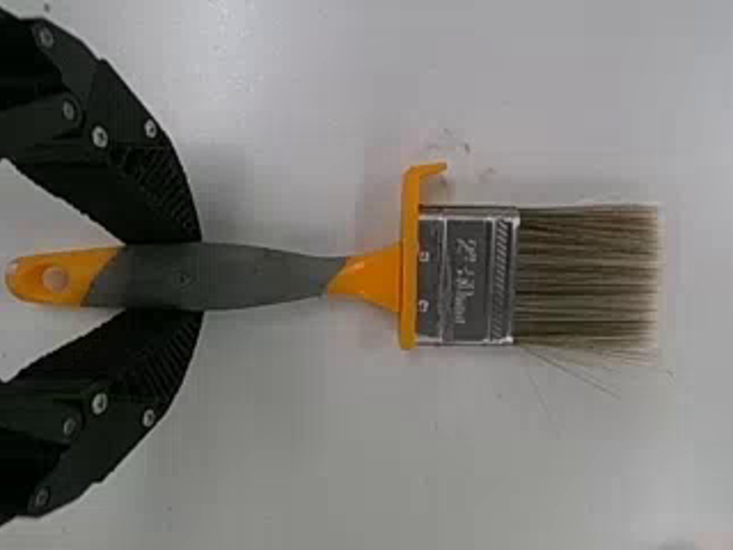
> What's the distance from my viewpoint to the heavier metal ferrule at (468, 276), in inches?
Approx. 6.7 in.
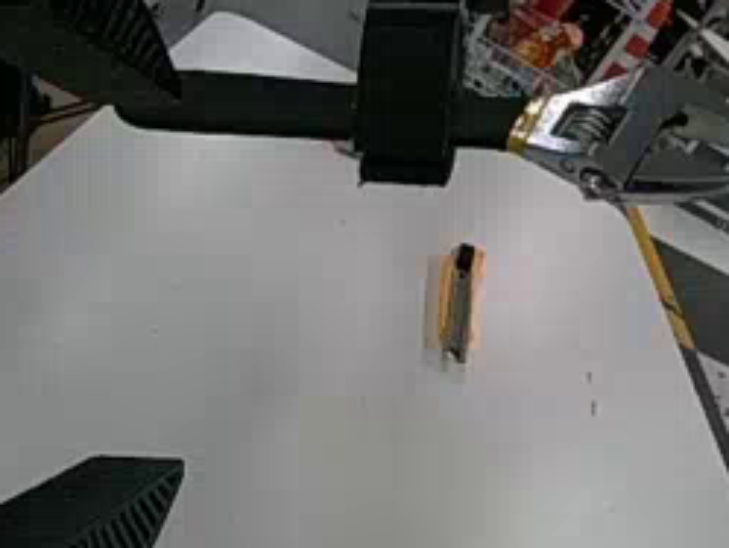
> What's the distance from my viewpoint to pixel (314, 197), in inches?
Approx. 22.2 in.
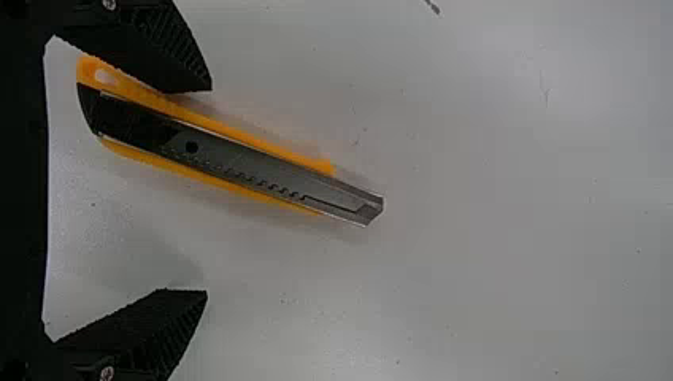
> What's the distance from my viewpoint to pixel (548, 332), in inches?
Approx. 9.1 in.
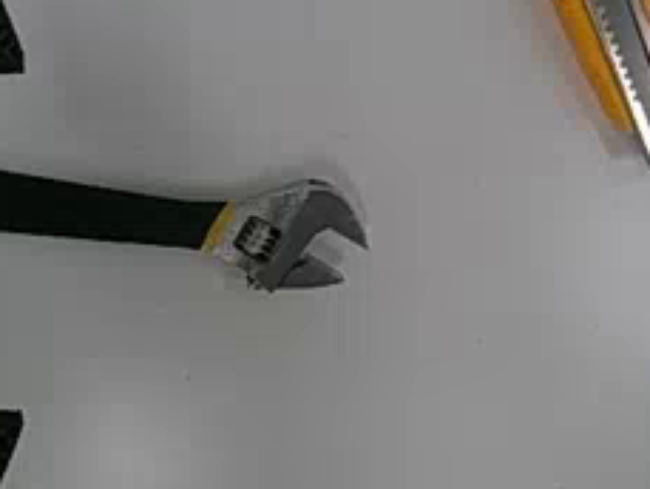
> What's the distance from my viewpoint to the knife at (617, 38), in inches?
Approx. 9.8 in.
